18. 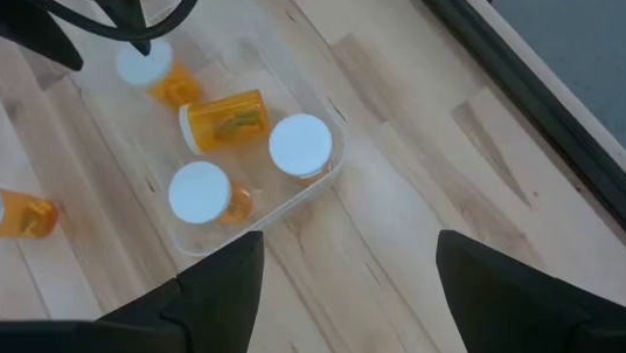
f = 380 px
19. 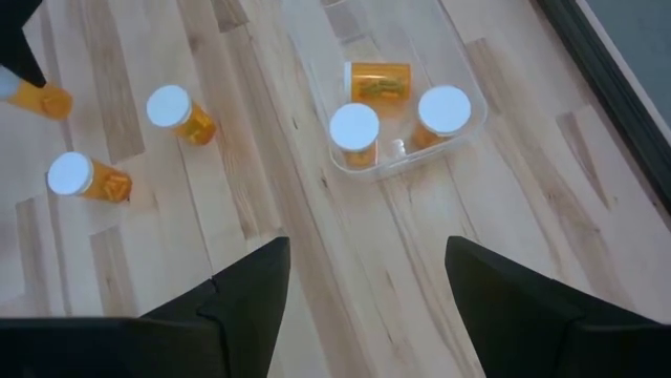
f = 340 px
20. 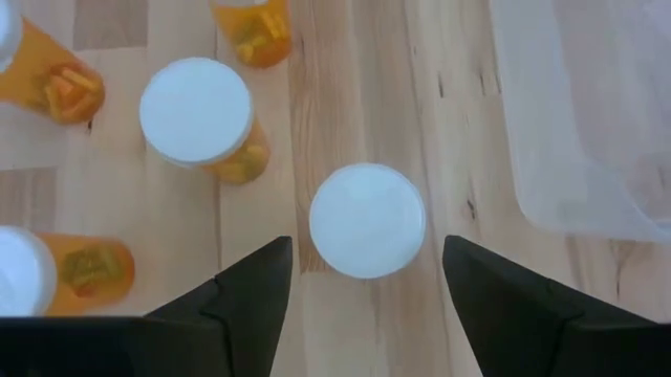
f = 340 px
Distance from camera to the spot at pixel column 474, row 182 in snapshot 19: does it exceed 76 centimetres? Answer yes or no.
No
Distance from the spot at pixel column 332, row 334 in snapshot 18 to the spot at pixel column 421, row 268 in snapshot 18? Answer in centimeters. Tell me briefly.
Somewhere around 9.1 centimetres.
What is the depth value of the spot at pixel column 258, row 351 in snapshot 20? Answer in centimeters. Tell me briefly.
The camera is 7.4 centimetres from the spot at pixel column 258, row 351 in snapshot 20.
